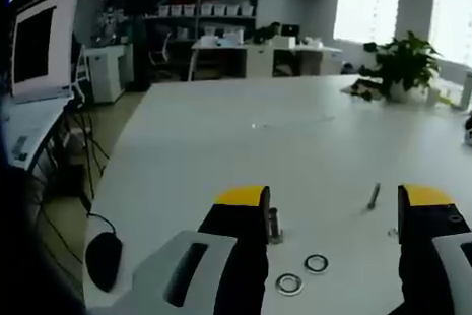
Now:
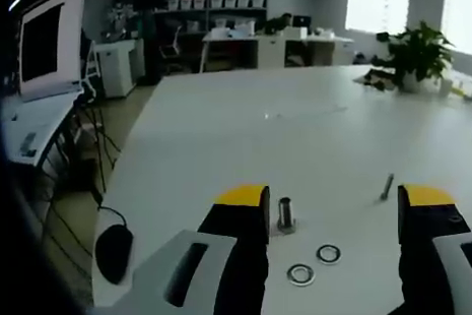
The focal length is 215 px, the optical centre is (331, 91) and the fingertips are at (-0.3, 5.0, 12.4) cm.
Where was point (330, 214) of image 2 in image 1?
[318, 224]
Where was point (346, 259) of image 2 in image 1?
[334, 269]
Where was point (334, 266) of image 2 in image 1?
[322, 276]
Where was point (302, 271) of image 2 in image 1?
[290, 280]
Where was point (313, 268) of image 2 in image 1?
[301, 278]
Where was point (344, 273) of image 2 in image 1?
[333, 282]
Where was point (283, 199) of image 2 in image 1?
[271, 210]
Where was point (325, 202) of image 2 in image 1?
[312, 212]
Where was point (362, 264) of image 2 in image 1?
[352, 273]
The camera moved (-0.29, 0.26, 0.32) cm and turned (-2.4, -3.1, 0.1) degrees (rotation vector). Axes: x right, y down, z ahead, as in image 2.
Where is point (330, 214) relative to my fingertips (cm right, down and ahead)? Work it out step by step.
Match in image 1: (318, 224)
Lens distortion: too large to triangulate
Estimated depth ≈ 31.9 cm
Right of the camera ≈ -0.1 cm
Down from the camera ≈ 20.6 cm
Offset = (right, down, depth) − fingertips = (-0.1, 20.6, 31.9) − (-0.3, 5.0, 12.4) = (0.2, 15.6, 19.5) cm
Would closing now pinch that exact spot? no
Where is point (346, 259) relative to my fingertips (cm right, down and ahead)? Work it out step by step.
Match in image 1: (334, 269)
Lens distortion: too large to triangulate
Estimated depth ≈ 23.7 cm
Right of the camera ≈ 2.2 cm
Down from the camera ≈ 23.9 cm
Offset = (right, down, depth) − fingertips = (2.2, 23.9, 23.7) − (-0.3, 5.0, 12.4) = (2.5, 18.9, 11.3) cm
Would closing now pinch that exact spot? no
